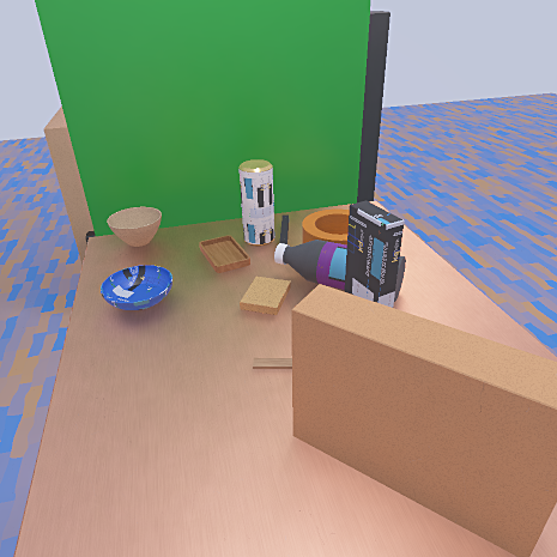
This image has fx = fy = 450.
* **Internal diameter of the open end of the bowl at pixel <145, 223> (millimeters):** 86
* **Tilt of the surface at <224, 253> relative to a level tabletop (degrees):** 0
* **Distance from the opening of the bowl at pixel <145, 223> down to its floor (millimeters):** 42
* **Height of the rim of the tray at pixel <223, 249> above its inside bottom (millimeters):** 8
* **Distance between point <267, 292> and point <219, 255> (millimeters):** 148
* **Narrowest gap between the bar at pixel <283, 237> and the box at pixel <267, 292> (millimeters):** 93
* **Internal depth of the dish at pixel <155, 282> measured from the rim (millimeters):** 22
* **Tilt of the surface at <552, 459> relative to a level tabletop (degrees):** 90
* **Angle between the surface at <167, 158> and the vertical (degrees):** 0
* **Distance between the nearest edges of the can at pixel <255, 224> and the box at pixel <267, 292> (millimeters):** 112
